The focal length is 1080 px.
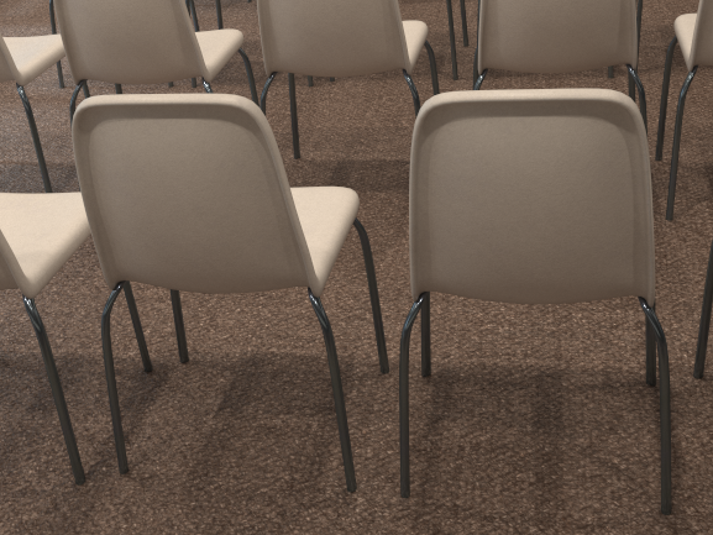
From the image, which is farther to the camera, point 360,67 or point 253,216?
point 360,67

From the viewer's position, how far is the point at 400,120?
3.98m

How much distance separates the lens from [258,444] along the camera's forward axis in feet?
7.95

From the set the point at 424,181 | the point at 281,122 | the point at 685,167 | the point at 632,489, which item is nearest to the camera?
the point at 424,181

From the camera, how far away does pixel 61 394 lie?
225 cm

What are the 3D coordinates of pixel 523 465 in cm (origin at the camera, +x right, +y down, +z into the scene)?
(34, 41, 230)

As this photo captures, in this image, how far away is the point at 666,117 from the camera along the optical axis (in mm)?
3800

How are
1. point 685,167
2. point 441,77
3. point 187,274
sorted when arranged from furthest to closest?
point 441,77
point 685,167
point 187,274

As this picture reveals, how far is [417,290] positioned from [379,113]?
6.98ft

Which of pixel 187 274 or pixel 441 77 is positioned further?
pixel 441 77

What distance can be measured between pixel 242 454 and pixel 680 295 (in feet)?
3.93

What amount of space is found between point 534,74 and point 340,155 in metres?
1.00

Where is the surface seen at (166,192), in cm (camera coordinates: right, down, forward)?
(-34, -13, 191)

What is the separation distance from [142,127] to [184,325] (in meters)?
1.09

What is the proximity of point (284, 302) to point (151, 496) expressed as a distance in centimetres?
78

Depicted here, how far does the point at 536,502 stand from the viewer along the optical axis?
7.23 ft

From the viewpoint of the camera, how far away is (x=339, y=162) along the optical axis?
3.70 m

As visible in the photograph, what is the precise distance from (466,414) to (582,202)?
807mm

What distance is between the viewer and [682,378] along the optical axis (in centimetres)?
252

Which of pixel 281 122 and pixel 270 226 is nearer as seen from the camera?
pixel 270 226

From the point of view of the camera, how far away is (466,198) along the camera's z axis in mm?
1824

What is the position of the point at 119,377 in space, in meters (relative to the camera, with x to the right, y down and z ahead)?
(-0.59, 0.27, 2.68)

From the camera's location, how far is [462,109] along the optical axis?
175 centimetres
